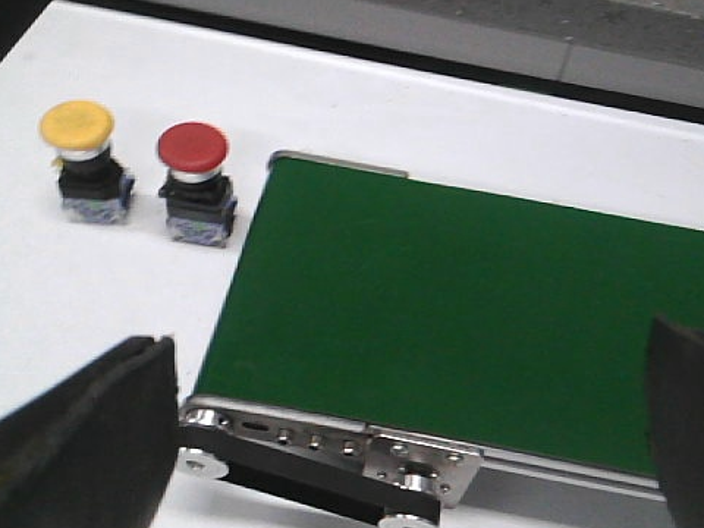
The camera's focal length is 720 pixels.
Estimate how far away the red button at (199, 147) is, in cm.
37.5
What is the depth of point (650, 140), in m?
0.567
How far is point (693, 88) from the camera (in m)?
0.570
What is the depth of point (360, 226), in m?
0.386
